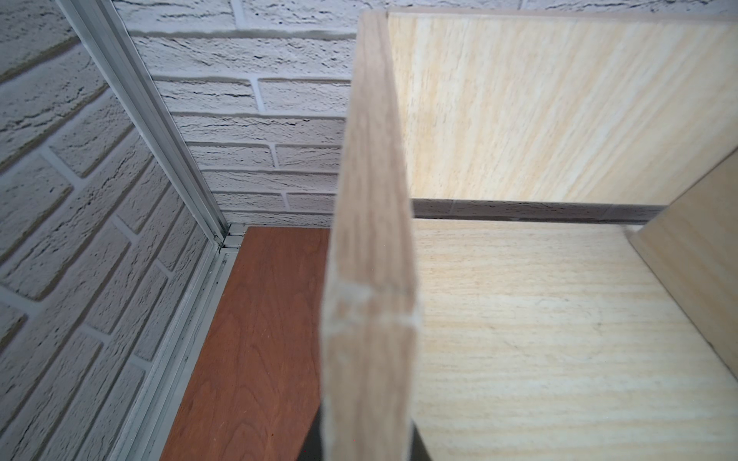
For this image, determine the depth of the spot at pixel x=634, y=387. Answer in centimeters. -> 12.6 cm, roughly.
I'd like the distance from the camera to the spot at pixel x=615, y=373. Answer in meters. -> Around 0.130 m.
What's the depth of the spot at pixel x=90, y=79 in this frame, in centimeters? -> The spot at pixel x=90, y=79 sits about 28.3 cm away.
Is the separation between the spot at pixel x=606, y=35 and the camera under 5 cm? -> No
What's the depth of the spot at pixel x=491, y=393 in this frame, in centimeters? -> It's roughly 12.8 cm from the lens.
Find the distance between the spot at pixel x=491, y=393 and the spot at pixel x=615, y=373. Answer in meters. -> roughly 0.065 m
